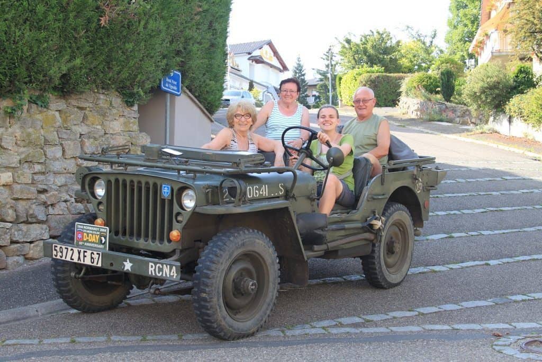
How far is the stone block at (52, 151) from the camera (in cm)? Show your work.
Endpoints: (44, 151), (62, 151)
Physical span ≈ 22.7 cm
Apparent span = 62 - 44 = 18 px
Focal length ≈ 630 px
Depth = focal length · physical span / apparent span = 630 · 22.7 / 18 = 794.5 cm
